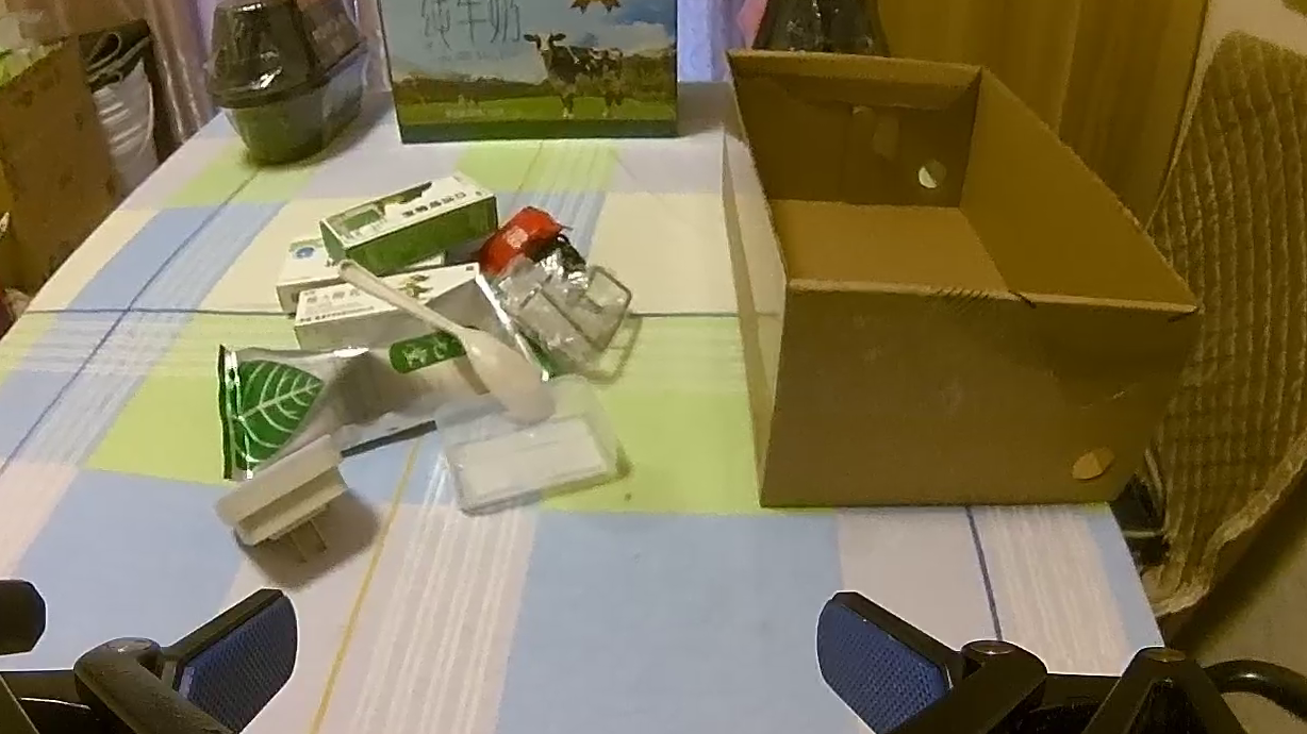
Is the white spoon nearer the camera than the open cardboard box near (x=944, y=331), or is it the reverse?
the open cardboard box
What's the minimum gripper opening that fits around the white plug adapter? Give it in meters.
0.032 m
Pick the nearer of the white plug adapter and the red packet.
the white plug adapter
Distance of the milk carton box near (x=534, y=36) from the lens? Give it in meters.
0.676 m
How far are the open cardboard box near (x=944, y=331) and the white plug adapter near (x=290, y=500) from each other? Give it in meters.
0.301 m
